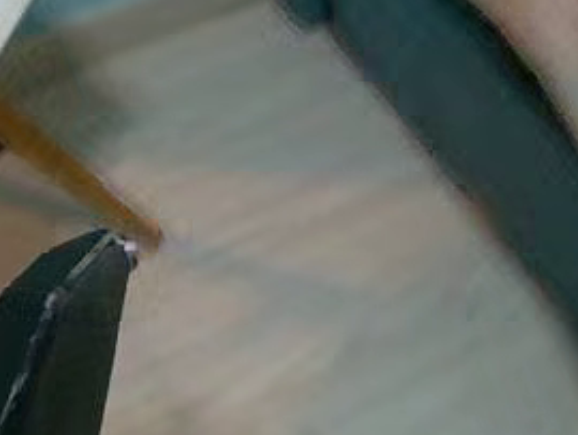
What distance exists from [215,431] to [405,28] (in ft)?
1.278

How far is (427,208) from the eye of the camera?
85.5 cm

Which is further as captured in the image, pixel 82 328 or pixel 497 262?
pixel 497 262

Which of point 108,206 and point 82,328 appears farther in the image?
point 108,206

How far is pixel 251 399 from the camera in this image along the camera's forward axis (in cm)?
77.9

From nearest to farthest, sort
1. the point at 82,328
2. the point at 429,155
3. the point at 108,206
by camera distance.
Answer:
the point at 82,328, the point at 108,206, the point at 429,155

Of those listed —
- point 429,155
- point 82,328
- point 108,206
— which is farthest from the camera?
point 429,155

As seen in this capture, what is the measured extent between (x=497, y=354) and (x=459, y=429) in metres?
0.078

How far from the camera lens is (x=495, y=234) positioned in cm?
83.7

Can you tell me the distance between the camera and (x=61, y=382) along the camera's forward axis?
8.6 cm

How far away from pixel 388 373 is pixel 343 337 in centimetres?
5.2

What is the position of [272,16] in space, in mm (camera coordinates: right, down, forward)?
(-20, -236, 1008)

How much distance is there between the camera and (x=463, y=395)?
76.7cm

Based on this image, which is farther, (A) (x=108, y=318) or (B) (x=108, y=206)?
(B) (x=108, y=206)

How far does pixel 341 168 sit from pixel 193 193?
15.1 centimetres

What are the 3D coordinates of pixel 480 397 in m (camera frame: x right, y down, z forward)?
(0.166, 0.155, 0.764)

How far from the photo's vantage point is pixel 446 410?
2.497 feet

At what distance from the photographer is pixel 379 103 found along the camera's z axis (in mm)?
922

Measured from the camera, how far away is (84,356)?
9.5 cm

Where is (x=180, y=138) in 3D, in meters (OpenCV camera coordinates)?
(-0.114, -0.085, 0.920)

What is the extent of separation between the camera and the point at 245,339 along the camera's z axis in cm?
80.6

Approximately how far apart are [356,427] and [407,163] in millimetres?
271

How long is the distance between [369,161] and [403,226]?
0.081 meters
